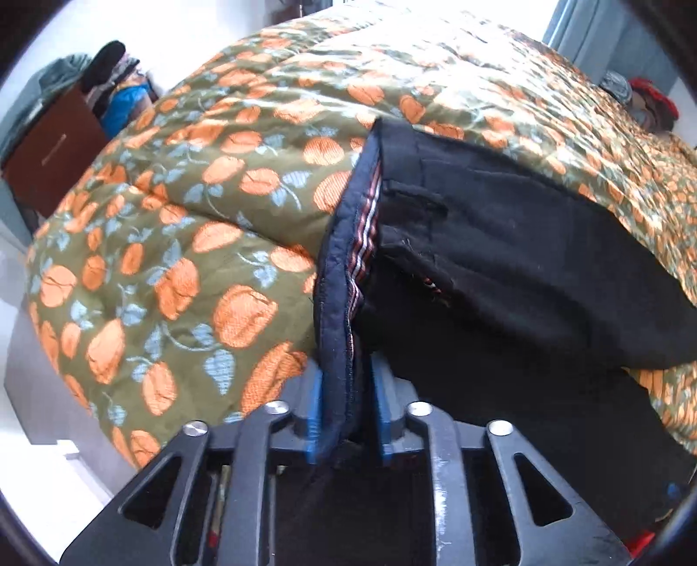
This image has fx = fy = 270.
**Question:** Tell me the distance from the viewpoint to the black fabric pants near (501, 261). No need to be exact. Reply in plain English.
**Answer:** From the viewpoint of this photo, the black fabric pants near (501, 261) is 0.15 metres away.

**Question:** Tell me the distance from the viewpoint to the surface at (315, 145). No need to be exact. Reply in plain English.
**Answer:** From the viewpoint of this photo, the surface at (315, 145) is 0.21 metres away.

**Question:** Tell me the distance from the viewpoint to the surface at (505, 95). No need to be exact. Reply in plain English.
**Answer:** From the viewpoint of this photo, the surface at (505, 95) is 0.30 metres away.

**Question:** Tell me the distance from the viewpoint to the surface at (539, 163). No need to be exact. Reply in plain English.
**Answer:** From the viewpoint of this photo, the surface at (539, 163) is 0.23 metres away.

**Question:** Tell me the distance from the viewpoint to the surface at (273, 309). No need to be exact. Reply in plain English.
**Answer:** From the viewpoint of this photo, the surface at (273, 309) is 0.15 metres away.

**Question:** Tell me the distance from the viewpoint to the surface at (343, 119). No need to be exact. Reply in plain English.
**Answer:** From the viewpoint of this photo, the surface at (343, 119) is 0.23 metres away.

